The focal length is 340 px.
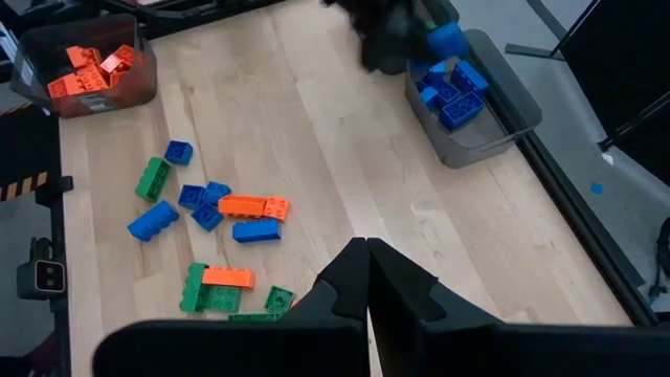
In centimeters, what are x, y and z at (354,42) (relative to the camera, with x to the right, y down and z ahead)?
(3.3, -28.3, 64.6)

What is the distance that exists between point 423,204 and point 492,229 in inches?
4.16

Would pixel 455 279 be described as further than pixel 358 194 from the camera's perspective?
No

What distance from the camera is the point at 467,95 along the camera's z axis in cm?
56.2

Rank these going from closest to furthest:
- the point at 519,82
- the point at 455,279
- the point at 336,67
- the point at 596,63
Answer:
the point at 455,279 < the point at 519,82 < the point at 336,67 < the point at 596,63

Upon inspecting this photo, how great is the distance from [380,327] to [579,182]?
5.376 feet

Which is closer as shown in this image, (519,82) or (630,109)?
(519,82)

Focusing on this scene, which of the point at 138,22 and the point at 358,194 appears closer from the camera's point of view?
the point at 358,194

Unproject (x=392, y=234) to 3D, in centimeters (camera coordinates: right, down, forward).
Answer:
(8.1, 6.3, 50.2)

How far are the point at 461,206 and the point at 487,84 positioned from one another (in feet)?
0.690

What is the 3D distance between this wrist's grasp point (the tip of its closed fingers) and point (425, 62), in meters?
0.364

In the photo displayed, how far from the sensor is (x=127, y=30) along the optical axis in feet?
1.946

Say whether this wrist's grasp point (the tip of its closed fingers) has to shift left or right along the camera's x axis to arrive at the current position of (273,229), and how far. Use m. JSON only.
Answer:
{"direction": "left", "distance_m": 0.100}

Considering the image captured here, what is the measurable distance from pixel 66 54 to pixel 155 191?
329 mm

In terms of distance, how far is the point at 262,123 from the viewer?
1.912ft

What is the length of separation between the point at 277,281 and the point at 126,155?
0.340 metres

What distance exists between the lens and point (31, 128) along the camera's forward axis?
1.938 ft

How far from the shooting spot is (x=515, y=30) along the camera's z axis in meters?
1.730

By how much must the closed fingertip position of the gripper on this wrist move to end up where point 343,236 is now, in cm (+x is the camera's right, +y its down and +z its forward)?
(-0.1, 4.8, 39.3)

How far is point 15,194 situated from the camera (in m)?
0.542

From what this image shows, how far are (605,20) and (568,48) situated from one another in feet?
0.666

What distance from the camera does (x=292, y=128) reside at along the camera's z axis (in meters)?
0.576

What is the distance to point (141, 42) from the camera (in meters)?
0.585

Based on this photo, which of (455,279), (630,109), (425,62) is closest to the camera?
(425,62)

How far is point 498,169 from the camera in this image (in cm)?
53.5

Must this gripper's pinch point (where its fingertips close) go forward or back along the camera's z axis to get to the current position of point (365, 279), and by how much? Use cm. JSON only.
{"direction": "back", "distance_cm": 3.4}

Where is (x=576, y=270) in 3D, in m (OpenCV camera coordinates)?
(0.334, 0.111, 0.471)
